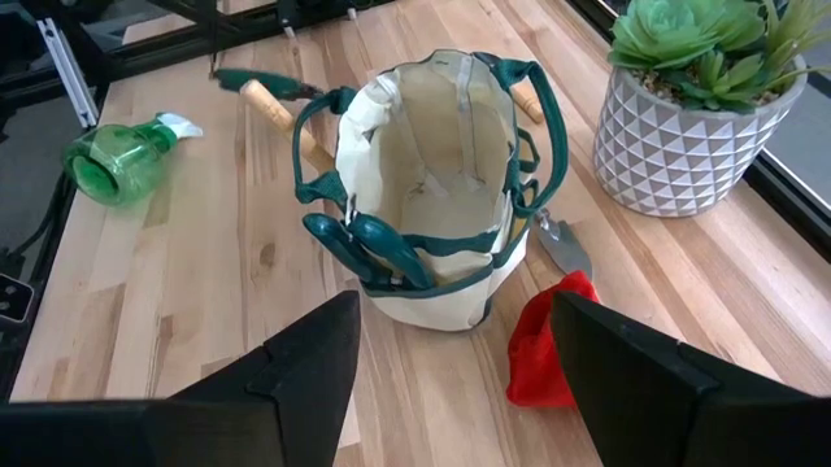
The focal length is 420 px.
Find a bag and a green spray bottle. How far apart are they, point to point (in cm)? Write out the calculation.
Bag: pixel (434, 190), depth: about 45.2 cm
Green spray bottle: pixel (113, 157), depth: about 45.3 cm
Offset in the image plane: about 35.2 cm
Depth offset = 45.3 - 45.2 = 0.1 cm
Total distance = sqrt(offset in the image plane^2 + depth offset^2) = sqrt(35.2^2 + 0.1^2) = 35.2 cm
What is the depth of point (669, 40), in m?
0.297
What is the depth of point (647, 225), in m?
0.389
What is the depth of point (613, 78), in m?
0.340
